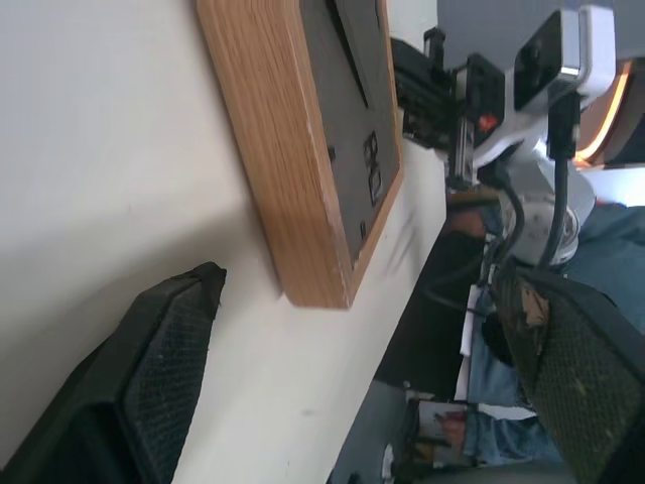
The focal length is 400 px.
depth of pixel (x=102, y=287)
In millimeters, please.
About 82 millimeters
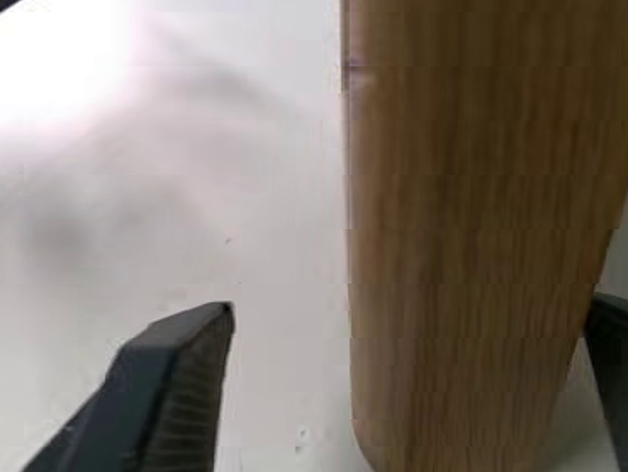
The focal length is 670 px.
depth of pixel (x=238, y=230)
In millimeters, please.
About 204 millimeters
